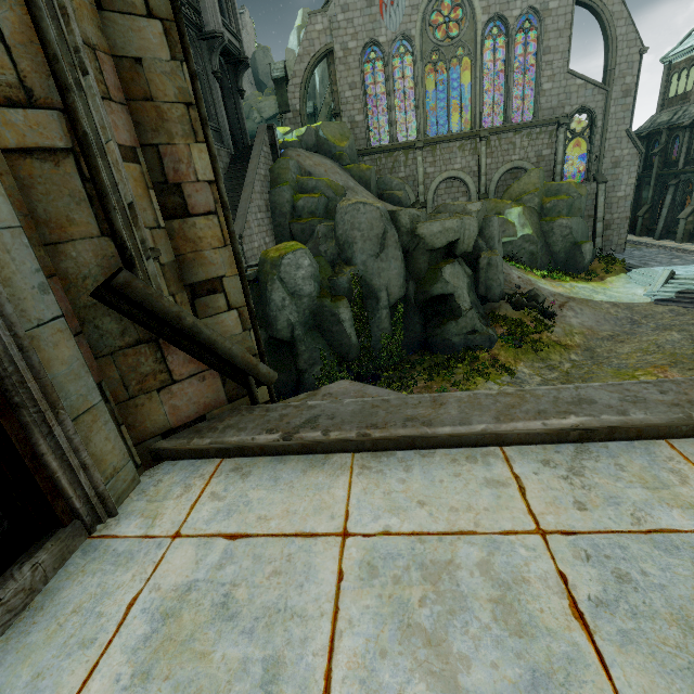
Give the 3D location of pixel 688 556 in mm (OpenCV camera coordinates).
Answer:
(1973, 1214, 2008)

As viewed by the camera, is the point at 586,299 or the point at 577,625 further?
the point at 586,299

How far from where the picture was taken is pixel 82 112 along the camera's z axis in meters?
2.59

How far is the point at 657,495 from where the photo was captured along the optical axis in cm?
240

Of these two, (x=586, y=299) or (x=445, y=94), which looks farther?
(x=445, y=94)

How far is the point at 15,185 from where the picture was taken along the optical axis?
2.42 metres

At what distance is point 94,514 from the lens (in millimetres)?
2773

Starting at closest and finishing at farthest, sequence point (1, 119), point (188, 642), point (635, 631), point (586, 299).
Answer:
point (635, 631)
point (188, 642)
point (1, 119)
point (586, 299)

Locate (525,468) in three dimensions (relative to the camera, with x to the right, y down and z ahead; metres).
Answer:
(1.43, 0.98, 2.78)

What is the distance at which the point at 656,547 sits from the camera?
6.83ft

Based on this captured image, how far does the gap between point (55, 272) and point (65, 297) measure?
0.64ft

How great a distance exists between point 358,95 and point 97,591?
32678 millimetres

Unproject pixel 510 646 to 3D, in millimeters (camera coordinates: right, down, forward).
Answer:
(814, 1496, 1731)

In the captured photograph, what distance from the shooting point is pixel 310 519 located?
2.60 metres

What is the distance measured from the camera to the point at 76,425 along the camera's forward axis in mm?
2648

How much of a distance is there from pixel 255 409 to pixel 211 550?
4.89 ft

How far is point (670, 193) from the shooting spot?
2948cm

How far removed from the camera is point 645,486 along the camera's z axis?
8.14 ft

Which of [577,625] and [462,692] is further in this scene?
[577,625]

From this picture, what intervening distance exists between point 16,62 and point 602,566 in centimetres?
487

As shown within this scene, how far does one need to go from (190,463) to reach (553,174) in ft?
110

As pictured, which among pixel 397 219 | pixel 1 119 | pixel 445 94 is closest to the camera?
pixel 1 119

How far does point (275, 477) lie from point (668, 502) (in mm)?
2890
